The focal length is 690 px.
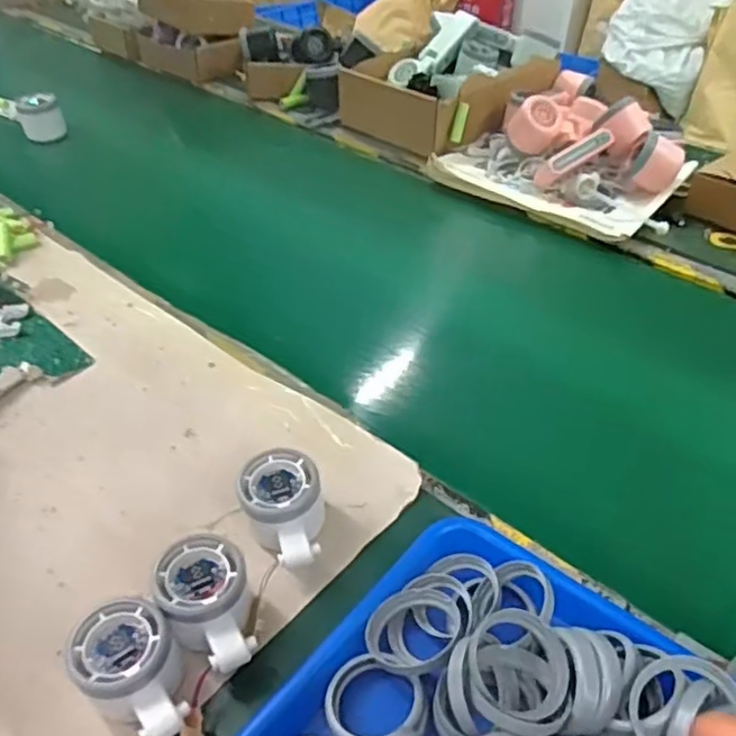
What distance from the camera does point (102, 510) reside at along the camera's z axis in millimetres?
514

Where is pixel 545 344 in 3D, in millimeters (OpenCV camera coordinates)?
(191, -24, 741)

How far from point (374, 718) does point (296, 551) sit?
115mm

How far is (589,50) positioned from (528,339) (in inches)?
87.68

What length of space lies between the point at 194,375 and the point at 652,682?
43.5 centimetres

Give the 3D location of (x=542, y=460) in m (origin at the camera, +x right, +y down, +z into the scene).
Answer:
(0.177, 0.094, 0.690)

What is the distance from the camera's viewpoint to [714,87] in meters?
2.14

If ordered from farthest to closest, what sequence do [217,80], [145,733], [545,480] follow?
1. [217,80]
2. [545,480]
3. [145,733]

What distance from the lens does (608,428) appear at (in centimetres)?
68.1

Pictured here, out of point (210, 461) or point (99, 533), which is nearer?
point (99, 533)

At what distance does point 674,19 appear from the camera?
7.208ft

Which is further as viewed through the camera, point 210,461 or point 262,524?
point 210,461

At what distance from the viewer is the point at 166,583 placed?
0.41m

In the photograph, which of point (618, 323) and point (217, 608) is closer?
point (217, 608)

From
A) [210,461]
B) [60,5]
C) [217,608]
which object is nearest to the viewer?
[217,608]

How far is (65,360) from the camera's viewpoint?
64.1 cm

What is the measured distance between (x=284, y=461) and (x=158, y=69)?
95.3 cm

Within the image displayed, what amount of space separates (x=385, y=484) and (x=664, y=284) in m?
0.41

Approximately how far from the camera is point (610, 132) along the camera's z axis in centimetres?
85.9

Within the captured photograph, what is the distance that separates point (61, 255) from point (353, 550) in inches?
19.85

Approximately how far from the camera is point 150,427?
57.5 cm

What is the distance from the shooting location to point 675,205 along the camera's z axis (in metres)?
0.82

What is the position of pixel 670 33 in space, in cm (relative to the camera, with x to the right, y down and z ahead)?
(93.3, -102.7, 218.8)
